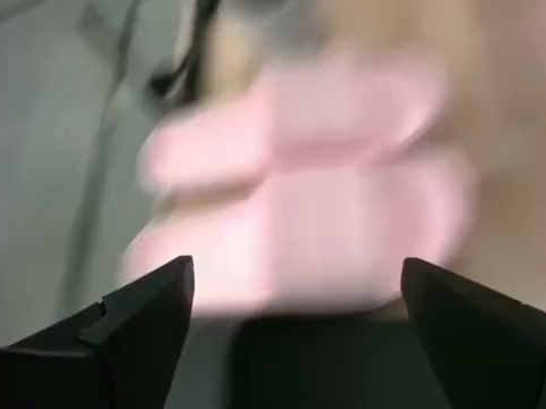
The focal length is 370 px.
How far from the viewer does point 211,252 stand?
0.271m

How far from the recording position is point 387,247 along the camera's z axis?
229mm

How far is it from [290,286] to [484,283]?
144mm

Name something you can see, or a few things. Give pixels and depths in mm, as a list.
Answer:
- pink slides (320,194): 245 mm

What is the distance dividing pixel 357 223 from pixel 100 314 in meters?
0.187

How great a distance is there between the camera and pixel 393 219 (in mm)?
232

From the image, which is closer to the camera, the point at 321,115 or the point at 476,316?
the point at 476,316

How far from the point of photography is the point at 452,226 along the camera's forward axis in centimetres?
23.1

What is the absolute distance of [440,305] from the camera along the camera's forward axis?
87 millimetres

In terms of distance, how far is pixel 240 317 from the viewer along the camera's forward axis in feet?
0.935

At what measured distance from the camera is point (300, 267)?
0.783ft

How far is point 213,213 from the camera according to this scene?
287 millimetres

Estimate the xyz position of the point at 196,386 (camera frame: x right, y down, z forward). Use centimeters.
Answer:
(-5.9, 14.0, 27.9)

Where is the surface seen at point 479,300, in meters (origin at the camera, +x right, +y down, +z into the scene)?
(0.043, 0.020, 0.077)

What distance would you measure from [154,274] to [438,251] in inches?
7.53

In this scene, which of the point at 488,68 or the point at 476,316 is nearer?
the point at 476,316

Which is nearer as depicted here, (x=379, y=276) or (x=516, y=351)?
(x=516, y=351)

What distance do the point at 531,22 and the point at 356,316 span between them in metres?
0.295
